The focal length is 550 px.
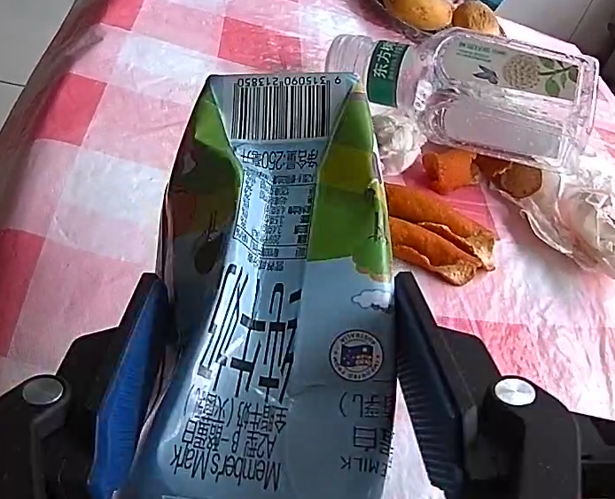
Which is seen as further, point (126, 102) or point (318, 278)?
point (126, 102)

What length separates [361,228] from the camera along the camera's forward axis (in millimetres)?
115

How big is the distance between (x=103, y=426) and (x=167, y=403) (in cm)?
1.7

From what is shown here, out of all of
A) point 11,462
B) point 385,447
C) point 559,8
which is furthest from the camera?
point 559,8

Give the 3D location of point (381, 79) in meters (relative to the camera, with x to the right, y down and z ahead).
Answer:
(0.043, -0.095, 0.297)

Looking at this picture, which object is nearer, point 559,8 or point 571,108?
point 571,108

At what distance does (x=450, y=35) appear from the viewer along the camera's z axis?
0.279m

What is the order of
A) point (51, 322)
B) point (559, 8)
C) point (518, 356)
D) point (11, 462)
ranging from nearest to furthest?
point (11, 462)
point (51, 322)
point (518, 356)
point (559, 8)

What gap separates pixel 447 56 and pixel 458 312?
5.36 inches

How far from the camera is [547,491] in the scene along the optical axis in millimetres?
62

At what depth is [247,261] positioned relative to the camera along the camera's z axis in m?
0.111

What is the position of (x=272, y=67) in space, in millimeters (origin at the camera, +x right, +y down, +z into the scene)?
(-21, -113, 325)

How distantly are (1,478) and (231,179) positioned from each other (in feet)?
0.262

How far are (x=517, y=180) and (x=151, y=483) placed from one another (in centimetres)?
28.7

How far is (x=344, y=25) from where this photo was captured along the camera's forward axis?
0.395 meters

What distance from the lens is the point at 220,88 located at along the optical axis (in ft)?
0.438

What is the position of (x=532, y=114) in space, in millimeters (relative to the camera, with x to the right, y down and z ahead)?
(118, -66, 262)

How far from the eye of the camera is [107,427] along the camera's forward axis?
80mm

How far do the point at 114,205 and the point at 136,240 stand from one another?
0.063 ft

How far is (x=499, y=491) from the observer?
7.3cm

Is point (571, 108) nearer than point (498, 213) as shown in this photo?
Yes

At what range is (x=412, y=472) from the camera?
7.38 inches

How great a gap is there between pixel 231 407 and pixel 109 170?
0.535 feet
